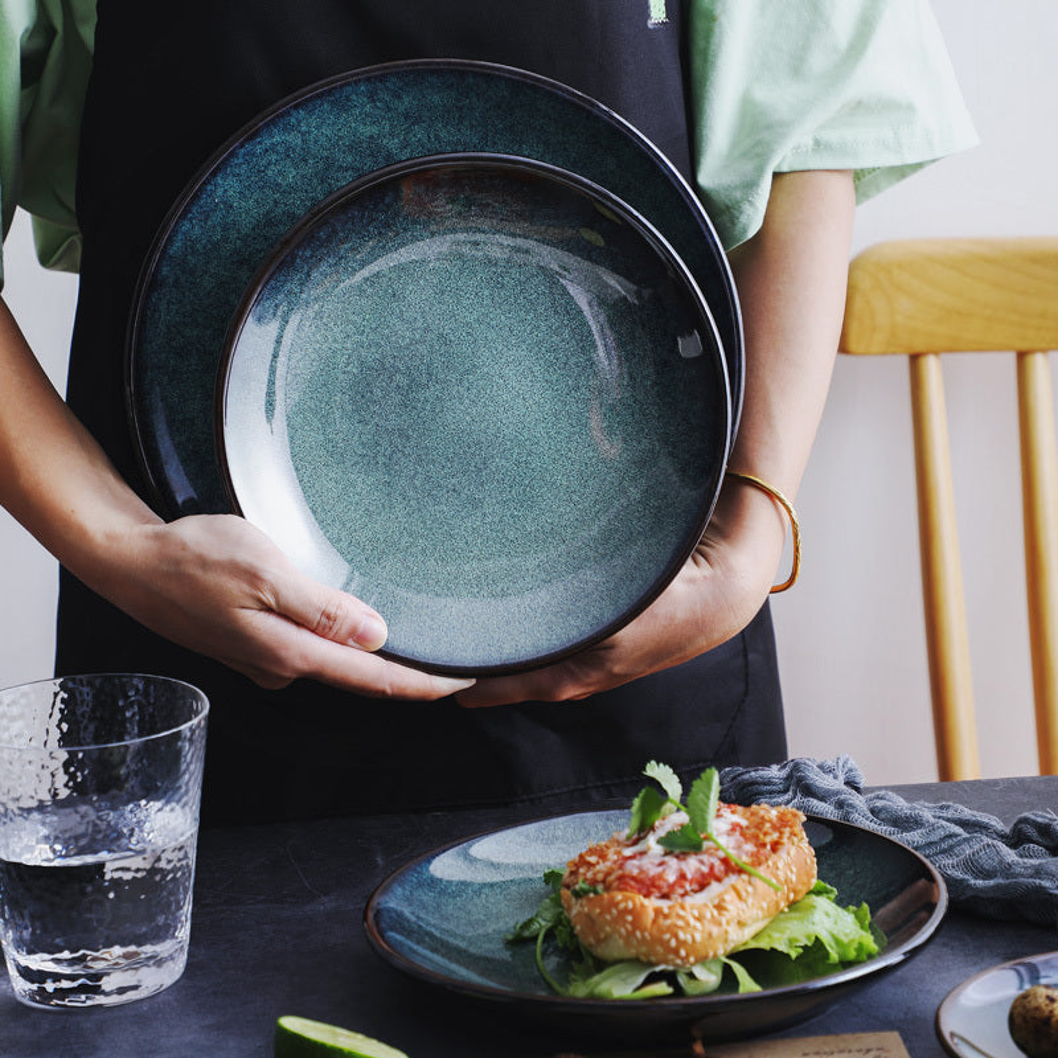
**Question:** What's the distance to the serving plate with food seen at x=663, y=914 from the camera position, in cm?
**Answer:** about 68 centimeters

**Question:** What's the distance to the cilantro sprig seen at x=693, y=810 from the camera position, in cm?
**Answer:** about 71 centimeters

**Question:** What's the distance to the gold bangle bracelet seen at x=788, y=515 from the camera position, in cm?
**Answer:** about 93 centimeters

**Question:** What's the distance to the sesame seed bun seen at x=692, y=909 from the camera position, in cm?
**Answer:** about 68 centimeters

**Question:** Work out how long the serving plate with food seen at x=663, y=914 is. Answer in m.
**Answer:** about 0.21 meters

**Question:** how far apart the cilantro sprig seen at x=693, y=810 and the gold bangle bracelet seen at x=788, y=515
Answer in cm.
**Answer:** about 25 centimeters

